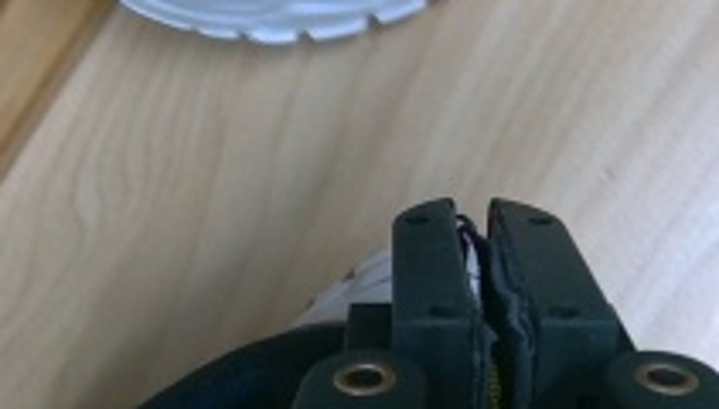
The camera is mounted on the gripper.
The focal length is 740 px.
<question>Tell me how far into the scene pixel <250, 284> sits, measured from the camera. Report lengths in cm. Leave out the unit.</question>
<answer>20.4</answer>
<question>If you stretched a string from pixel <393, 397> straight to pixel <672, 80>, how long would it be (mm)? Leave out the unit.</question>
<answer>159</answer>
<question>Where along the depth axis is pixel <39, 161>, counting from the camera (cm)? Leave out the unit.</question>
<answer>21.8</answer>
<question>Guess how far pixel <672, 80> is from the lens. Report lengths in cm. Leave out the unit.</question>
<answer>20.0</answer>
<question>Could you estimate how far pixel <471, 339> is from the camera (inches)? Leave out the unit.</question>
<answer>3.4</answer>
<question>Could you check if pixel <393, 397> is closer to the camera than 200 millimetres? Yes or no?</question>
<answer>yes</answer>
